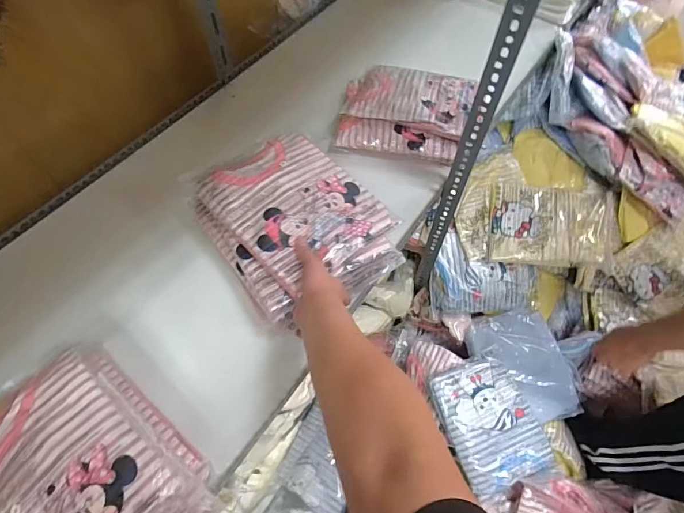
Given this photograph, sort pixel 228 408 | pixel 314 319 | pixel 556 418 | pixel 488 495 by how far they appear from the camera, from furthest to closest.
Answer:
pixel 556 418 → pixel 488 495 → pixel 228 408 → pixel 314 319

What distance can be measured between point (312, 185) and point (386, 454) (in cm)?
46.4

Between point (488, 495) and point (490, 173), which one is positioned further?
point (490, 173)

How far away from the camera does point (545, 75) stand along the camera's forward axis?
105.4 cm

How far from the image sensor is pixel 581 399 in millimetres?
1051

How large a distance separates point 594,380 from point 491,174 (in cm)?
60.2

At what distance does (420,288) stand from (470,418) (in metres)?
0.36

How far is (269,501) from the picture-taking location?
107.9cm

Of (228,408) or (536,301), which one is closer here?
(228,408)

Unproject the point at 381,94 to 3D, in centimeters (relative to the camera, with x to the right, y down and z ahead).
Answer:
(8.3, -33.9, 84.2)

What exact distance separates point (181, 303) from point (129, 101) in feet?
1.84

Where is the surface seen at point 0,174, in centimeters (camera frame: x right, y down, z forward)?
(-65.3, -15.6, 81.0)

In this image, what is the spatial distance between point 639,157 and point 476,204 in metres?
0.43

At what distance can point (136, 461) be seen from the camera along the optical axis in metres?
0.49

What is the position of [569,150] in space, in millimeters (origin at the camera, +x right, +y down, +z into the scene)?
(626, -292, 1081)

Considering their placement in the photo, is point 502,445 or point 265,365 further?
point 502,445

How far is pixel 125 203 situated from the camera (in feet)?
2.56

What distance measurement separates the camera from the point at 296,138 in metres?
0.75

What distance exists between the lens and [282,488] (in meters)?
1.09

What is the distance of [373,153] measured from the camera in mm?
858

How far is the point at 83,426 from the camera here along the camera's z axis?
506 millimetres

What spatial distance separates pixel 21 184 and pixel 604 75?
150.9 cm

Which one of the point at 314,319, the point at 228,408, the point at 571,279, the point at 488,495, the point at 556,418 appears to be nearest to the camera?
the point at 314,319
